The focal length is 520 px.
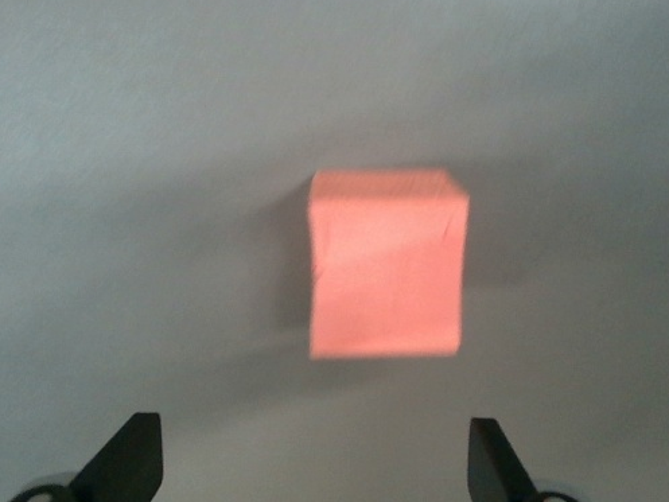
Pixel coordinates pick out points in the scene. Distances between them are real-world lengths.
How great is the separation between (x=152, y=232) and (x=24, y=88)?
8.2 cm

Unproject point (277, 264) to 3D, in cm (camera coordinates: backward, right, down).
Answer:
(-25.6, -2.7, 0.7)

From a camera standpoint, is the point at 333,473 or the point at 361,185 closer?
the point at 361,185

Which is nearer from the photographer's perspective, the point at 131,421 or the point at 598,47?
the point at 131,421

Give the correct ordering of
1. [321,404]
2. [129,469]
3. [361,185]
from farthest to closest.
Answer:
[321,404] → [361,185] → [129,469]

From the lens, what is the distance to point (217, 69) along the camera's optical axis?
0.746ft

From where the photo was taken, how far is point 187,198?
246mm

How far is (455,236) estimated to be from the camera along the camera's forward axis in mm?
191

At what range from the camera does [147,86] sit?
0.230m

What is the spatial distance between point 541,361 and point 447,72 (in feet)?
0.510

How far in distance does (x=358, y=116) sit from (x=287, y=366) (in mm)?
132

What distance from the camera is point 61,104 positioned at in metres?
0.233

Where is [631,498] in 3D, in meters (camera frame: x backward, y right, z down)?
(-0.298, 0.174, 0.145)

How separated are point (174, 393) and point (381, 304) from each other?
0.468 feet

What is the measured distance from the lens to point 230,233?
0.251 metres

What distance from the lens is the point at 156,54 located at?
0.226 meters

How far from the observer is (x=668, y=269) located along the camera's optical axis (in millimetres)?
255

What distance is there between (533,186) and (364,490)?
19.3 cm

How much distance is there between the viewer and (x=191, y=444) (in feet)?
0.950

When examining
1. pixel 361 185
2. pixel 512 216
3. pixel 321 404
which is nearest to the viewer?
pixel 361 185

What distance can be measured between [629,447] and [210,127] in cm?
28.2

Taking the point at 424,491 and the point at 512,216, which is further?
the point at 424,491

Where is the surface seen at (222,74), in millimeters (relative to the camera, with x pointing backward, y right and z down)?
(-228, -49, -77)
